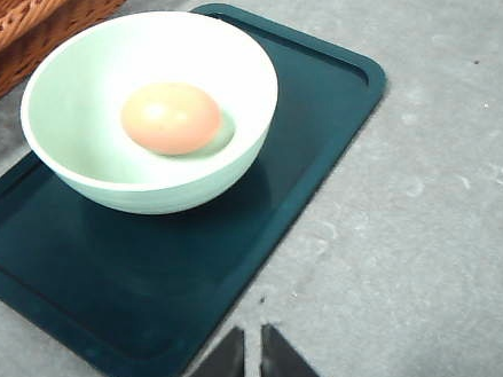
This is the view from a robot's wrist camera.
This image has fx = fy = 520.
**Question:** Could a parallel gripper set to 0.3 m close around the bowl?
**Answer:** yes

